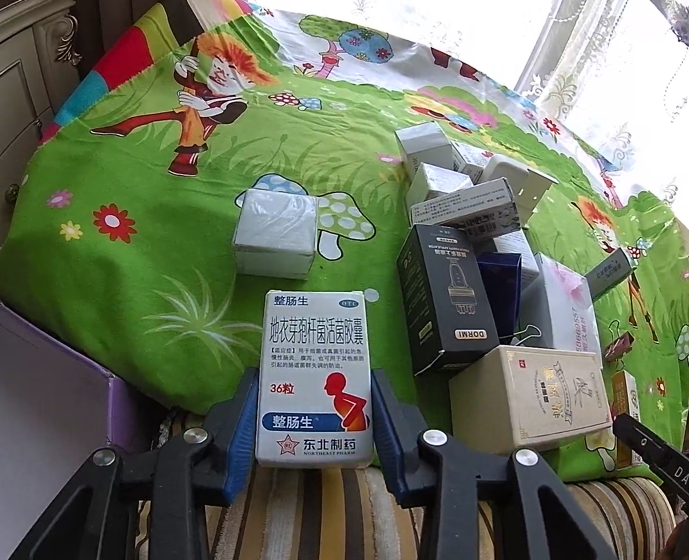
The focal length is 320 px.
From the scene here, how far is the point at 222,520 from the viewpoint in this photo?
9.2cm

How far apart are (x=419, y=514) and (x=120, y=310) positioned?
187 mm

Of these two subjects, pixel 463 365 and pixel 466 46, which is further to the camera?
pixel 466 46

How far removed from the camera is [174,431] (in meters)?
0.141

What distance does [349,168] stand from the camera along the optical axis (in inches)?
10.60

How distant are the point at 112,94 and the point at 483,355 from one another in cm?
37.0

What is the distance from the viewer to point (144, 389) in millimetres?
136

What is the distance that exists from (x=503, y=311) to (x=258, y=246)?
5.86 inches

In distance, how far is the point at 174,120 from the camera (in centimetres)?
24.9

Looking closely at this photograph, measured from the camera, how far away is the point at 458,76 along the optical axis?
18.96 inches

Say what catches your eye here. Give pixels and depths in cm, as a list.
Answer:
- medicine carton [316, 374]: 10.8 cm

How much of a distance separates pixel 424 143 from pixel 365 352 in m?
0.199

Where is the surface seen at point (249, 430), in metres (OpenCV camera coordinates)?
(-0.029, 0.047, 0.088)

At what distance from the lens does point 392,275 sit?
0.211 meters

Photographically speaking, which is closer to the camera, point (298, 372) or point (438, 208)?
point (298, 372)

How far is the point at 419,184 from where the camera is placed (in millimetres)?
235

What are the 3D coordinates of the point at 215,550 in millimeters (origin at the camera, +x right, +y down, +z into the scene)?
(-45, 102, 80)

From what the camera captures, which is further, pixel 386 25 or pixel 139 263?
pixel 386 25
